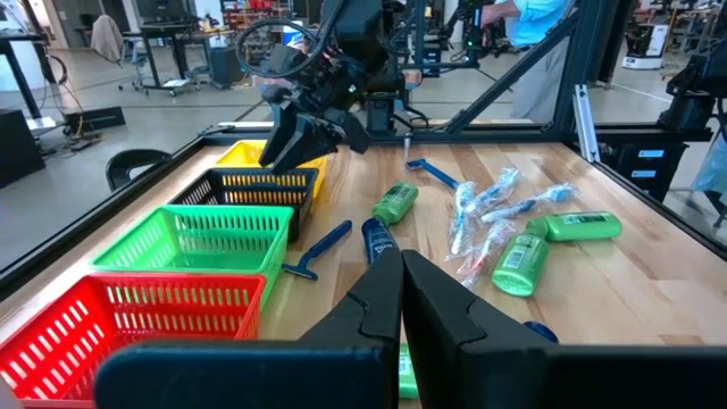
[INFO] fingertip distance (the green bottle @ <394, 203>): 359 millimeters
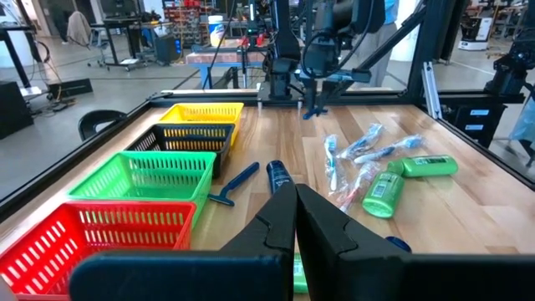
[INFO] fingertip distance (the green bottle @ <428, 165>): 377 millimeters
